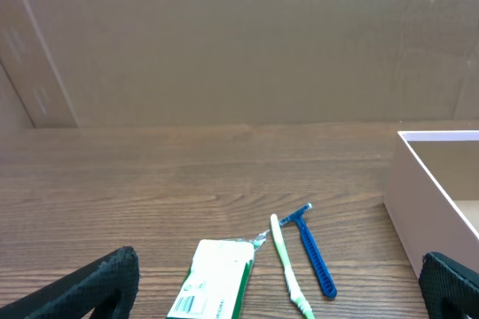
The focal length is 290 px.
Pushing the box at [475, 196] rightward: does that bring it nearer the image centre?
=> no
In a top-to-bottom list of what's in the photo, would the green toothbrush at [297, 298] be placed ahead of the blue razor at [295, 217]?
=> no
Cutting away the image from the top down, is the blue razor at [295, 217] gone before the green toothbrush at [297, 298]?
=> yes
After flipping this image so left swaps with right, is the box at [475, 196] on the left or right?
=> left
